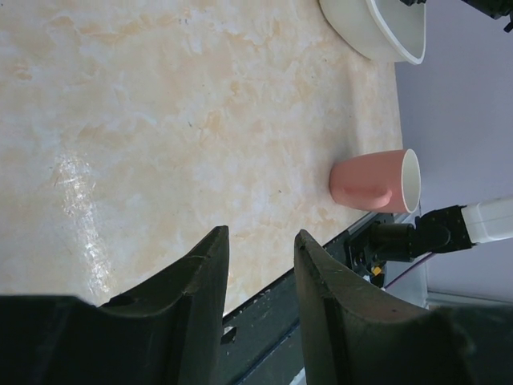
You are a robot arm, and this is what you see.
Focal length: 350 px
Input: What is the Euclidean distance from the gripper fingertips to the pink mug (mm)?
Output: 313
